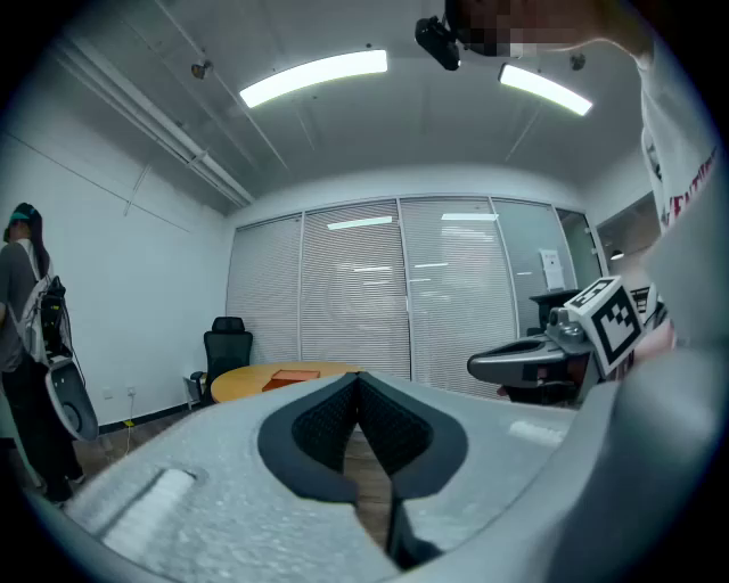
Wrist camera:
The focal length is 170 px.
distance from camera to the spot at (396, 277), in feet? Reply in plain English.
It's 5.4 feet away.
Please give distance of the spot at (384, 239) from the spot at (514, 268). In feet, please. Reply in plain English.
Around 4.6 feet.
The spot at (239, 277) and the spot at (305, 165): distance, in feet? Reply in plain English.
It comes to 5.8 feet.
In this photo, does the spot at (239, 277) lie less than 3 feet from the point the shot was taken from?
No
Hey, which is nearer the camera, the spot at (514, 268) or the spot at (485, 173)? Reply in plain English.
The spot at (514, 268), I think.
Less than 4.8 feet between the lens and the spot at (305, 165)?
No
